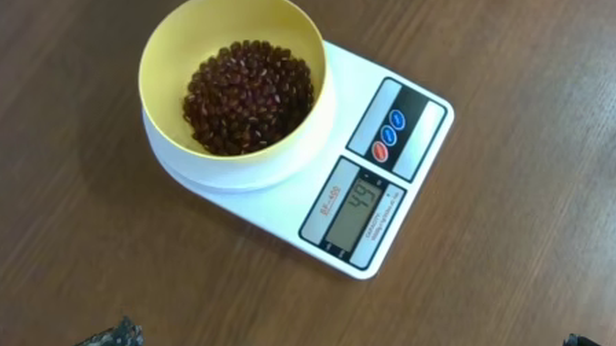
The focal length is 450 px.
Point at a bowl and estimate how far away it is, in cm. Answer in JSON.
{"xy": [237, 14], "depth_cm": 31.0}
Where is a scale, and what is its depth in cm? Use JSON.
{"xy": [334, 210], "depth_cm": 32.3}
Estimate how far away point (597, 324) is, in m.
0.32
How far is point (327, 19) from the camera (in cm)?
38.5
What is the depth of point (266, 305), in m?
0.33
